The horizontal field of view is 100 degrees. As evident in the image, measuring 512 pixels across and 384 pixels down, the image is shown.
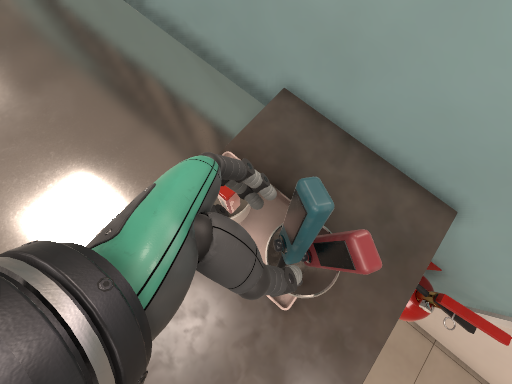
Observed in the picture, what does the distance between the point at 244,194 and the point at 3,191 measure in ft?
1.666

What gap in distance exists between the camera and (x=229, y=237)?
0.327ft

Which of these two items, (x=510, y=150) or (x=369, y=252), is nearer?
(x=369, y=252)

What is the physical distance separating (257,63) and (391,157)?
1.064 feet

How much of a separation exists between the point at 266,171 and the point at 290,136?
87 mm

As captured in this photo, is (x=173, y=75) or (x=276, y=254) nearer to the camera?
(x=276, y=254)

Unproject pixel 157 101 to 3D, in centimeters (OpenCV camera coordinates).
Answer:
(-21.8, -20.1, 47.9)

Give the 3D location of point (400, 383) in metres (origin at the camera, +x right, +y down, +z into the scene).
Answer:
(0.718, 0.952, 1.076)

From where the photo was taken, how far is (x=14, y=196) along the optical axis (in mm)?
409

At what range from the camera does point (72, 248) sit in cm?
6.2

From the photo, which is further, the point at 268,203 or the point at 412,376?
the point at 412,376

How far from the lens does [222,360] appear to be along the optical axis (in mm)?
313

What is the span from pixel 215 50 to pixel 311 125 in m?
0.300

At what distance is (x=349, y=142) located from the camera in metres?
0.419

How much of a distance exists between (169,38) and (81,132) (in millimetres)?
304

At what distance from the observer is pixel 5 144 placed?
43.5 cm

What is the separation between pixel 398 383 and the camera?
1.075 m

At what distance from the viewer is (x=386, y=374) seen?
1.083m

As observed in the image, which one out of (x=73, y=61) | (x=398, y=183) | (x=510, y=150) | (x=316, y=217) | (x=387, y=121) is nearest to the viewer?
(x=316, y=217)

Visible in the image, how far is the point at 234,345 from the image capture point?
0.318m

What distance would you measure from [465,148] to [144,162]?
1.763 ft

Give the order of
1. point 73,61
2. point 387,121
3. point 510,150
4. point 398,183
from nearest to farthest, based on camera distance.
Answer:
1. point 510,150
2. point 387,121
3. point 398,183
4. point 73,61

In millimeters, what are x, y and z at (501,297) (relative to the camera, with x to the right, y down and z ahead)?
(567, 244, 499)
